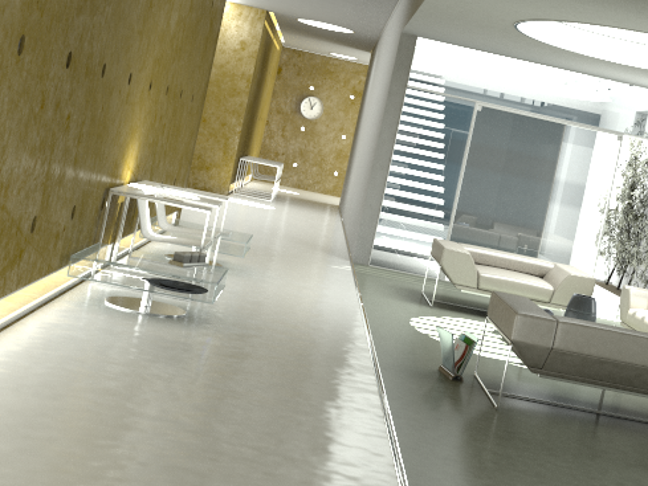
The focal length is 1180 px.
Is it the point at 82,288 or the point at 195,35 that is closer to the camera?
the point at 82,288

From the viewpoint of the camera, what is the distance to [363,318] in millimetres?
9320

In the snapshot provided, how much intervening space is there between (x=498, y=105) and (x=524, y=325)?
7024 mm

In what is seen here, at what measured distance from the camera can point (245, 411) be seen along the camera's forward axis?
18.5 feet

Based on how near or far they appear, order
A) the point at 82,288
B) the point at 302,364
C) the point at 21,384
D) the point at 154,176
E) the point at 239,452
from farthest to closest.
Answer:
the point at 154,176 > the point at 82,288 > the point at 302,364 > the point at 21,384 > the point at 239,452

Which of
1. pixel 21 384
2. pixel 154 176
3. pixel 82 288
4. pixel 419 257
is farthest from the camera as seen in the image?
pixel 419 257

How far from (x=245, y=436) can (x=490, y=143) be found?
876 cm

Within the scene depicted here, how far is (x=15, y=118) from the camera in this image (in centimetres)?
563

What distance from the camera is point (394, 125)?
13.4 metres

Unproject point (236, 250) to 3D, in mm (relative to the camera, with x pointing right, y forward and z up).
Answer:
(-768, 10652, -65)

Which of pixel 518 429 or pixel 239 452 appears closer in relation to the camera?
pixel 239 452

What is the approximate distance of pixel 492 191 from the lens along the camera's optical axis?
13481mm

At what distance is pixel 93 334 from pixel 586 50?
6.60 metres

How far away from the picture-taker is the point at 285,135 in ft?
93.5

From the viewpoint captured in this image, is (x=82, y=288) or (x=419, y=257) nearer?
(x=82, y=288)

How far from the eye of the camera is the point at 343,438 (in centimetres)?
545

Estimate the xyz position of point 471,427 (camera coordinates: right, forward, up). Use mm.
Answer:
(773, 6194, -965)

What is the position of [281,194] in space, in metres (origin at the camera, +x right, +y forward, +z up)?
(-0.87, 24.89, 1.03)

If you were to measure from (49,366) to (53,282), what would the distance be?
1860mm

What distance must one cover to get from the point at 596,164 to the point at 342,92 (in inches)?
608

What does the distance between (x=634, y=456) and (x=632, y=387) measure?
75cm

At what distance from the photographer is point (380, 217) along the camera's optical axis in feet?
44.4

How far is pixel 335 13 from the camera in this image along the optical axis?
18.6m
